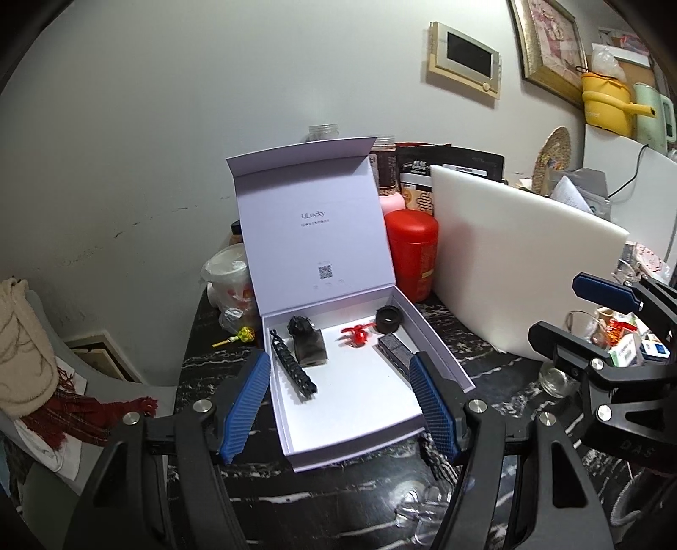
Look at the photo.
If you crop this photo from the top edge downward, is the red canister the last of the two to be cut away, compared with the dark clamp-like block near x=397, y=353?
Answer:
No
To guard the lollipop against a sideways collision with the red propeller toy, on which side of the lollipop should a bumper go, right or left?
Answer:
Right
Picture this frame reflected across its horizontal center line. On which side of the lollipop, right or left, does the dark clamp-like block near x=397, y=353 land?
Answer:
Right
